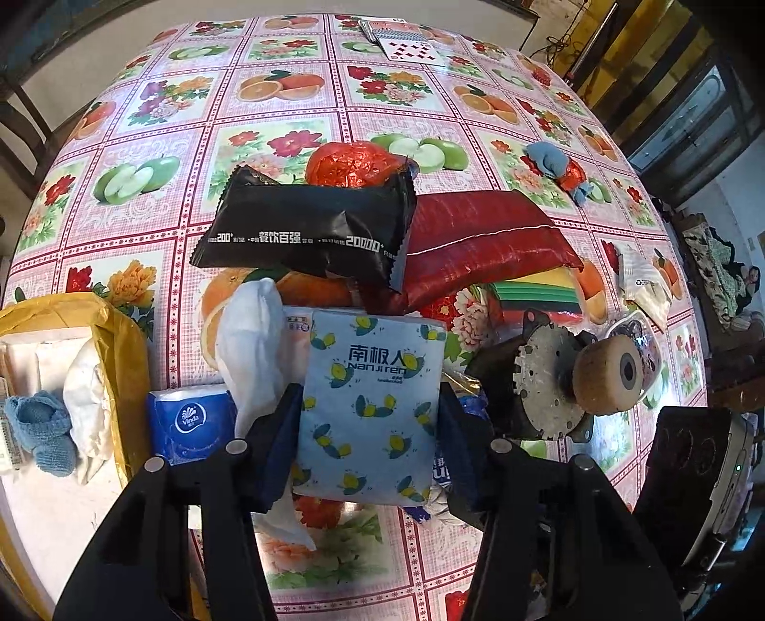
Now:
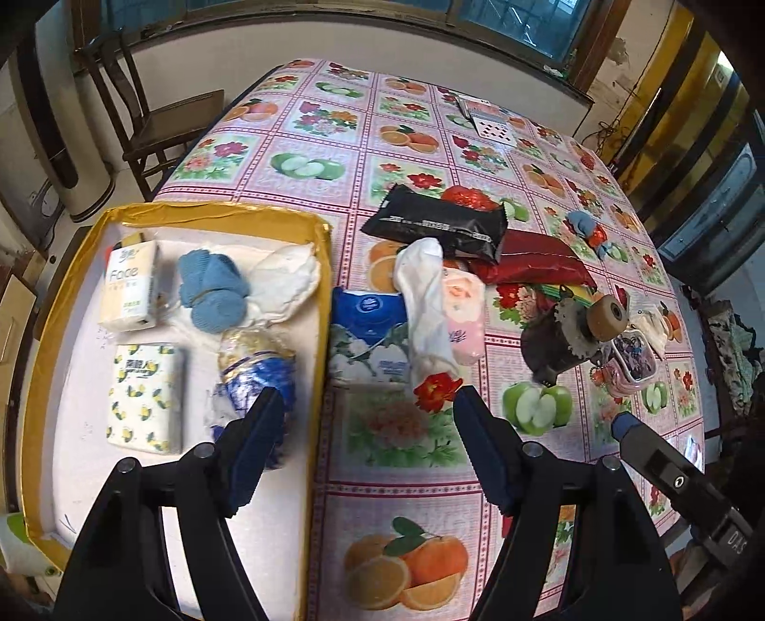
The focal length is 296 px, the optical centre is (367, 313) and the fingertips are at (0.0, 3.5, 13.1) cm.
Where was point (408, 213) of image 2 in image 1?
[239, 219]
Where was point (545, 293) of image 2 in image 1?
[501, 298]
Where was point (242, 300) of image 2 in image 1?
[64, 439]
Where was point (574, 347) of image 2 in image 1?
[546, 427]
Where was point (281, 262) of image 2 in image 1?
[79, 378]
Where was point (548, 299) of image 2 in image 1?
[506, 308]
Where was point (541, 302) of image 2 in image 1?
[495, 314]
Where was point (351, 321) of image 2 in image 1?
[171, 449]
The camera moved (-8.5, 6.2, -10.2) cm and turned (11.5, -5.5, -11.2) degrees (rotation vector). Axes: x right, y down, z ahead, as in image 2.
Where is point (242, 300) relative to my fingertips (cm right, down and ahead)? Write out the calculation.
Same point in image 1: (64, 439)
Lens distortion: too large to triangulate
Depth by eye ≈ 19.0 cm
Right of the camera ≈ -8.6 cm
Down from the camera ≈ -0.9 cm
From the fingertips = (right, down, depth) − fingertips = (-8.6, -0.9, 19.0) − (0.0, 3.5, 13.1) = (-8.6, -4.4, 5.9) cm
Between the fingers? no
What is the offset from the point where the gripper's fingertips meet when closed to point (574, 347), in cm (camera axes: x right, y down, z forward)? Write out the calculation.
Same point in image 1: (546, 427)
Lens distortion: too large to triangulate
Depth by eye ≈ 19.2 cm
Right of the camera ≈ 16.5 cm
Down from the camera ≈ 2.7 cm
From the fingertips = (right, down, depth) − fingertips = (16.5, 2.7, 19.2) − (0.0, 3.5, 13.1) = (16.5, -0.8, 6.1) cm
Between the fingers? no
